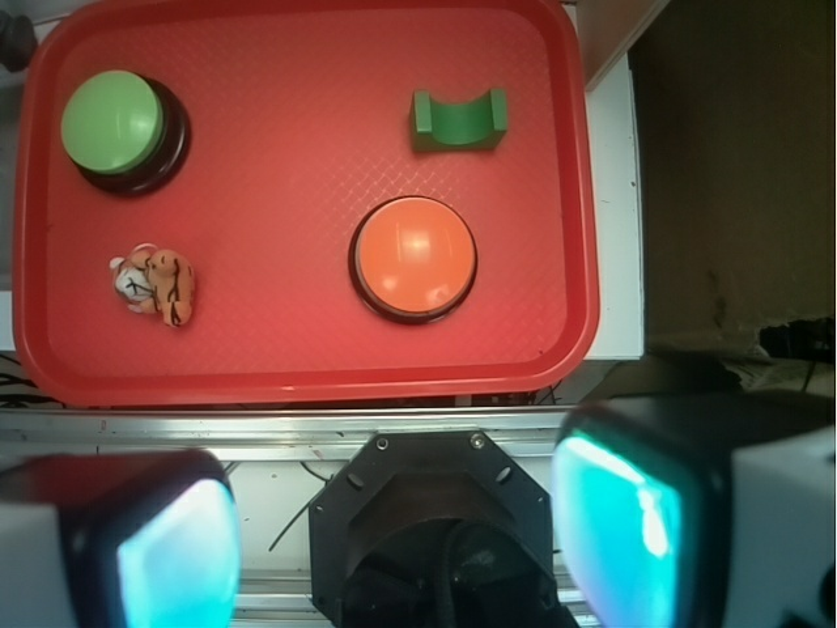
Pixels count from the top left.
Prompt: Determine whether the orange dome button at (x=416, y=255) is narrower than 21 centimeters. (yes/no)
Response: yes

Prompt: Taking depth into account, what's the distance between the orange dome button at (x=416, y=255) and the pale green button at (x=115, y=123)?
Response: approx. 22.4 centimeters

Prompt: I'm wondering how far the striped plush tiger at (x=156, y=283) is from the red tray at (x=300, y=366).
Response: approx. 11.7 centimeters

